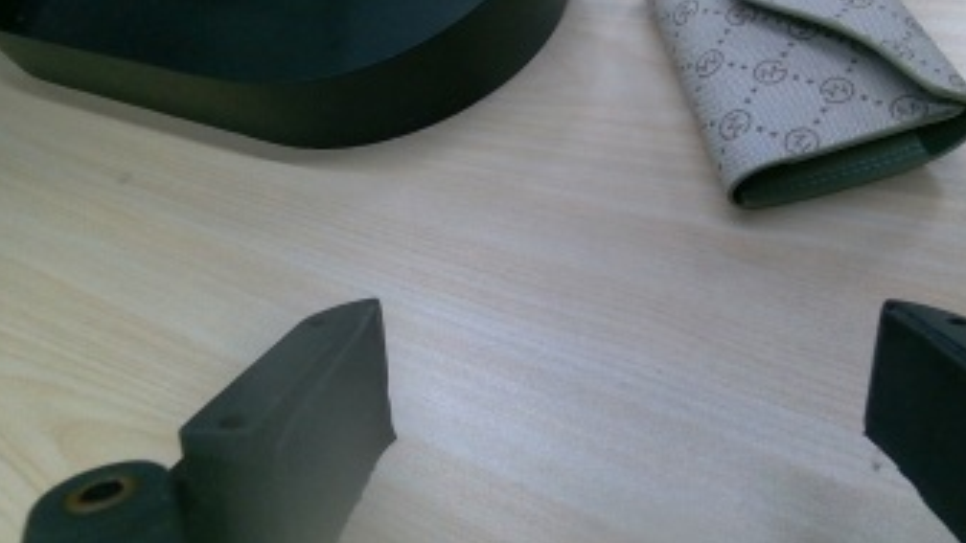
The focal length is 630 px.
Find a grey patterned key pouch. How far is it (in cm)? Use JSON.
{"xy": [832, 99], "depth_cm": 15.9}
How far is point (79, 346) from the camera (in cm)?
19.0
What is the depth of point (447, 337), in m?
0.168
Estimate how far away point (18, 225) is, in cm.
22.4
